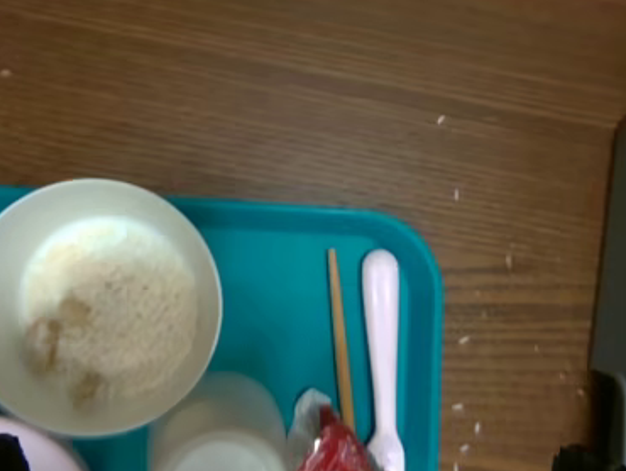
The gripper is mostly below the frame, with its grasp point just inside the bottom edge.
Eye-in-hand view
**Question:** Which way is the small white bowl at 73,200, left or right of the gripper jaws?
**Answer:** left

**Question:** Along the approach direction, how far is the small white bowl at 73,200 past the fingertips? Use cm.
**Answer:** 18.7

